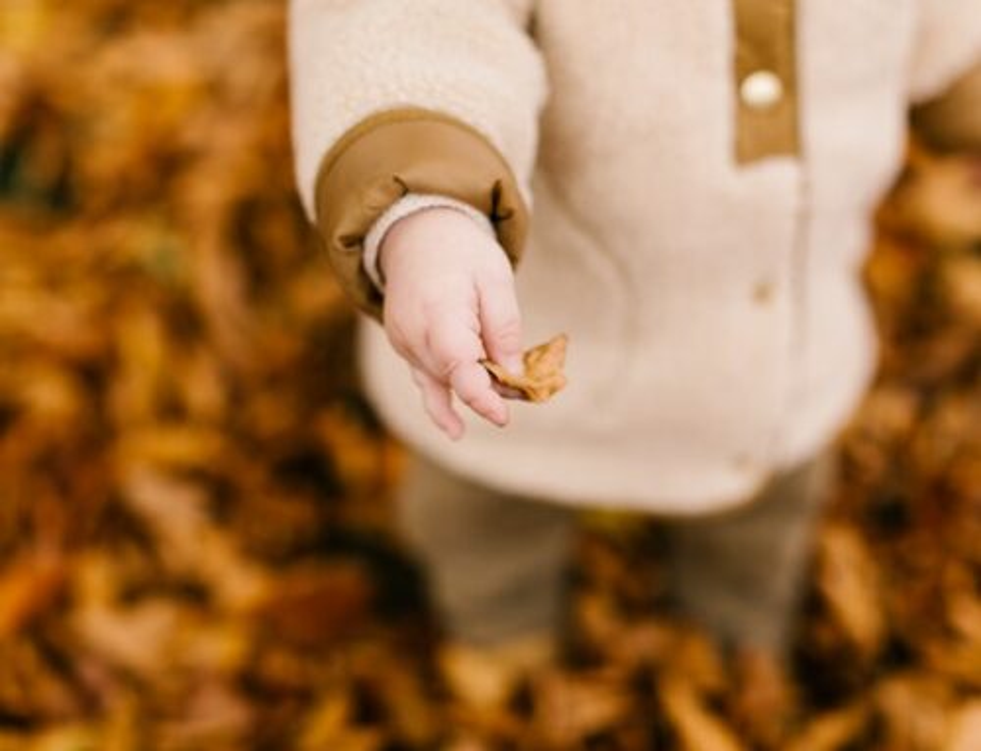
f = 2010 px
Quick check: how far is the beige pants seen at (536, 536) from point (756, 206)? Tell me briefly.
They're about 14.7 in apart.

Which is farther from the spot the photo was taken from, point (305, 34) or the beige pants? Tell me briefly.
The beige pants is further away.

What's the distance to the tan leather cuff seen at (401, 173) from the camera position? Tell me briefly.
Roughly 32.4 in from the viewpoint.

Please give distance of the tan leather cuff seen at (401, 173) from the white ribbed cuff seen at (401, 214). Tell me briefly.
Looks like 0.7 in.

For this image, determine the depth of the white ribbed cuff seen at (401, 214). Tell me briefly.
That's 32.5 in.

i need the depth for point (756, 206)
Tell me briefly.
Looks like 38.8 in.

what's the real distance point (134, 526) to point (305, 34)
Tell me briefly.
Approximately 23.7 in.

